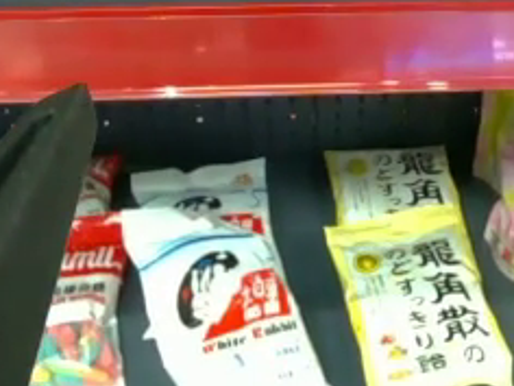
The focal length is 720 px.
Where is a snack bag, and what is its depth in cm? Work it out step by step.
Pixel: (432, 341)
Edges: (354, 326), (482, 291)
Size in pixels = sqrt((482 - 354)^2 + (326 - 291)^2) = 133 px
Real size ≈ 11.9 cm
Distance from the camera = focal length * real size / size in pixels = 720 * 11.9 / 133 = 64.4 cm
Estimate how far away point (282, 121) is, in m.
0.73
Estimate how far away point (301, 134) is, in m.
0.75
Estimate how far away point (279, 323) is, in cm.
59.8
